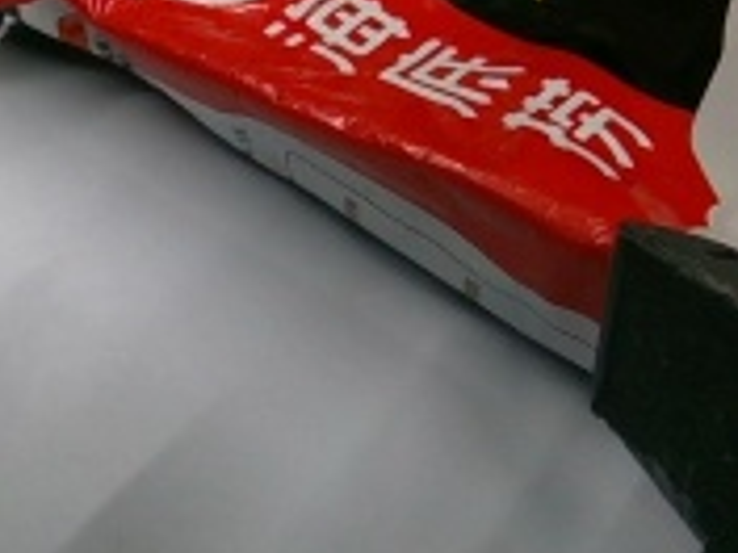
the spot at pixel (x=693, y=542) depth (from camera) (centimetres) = 13
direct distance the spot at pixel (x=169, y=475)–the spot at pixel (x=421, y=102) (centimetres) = 6
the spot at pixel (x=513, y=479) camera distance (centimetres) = 13
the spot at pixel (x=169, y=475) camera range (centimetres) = 12
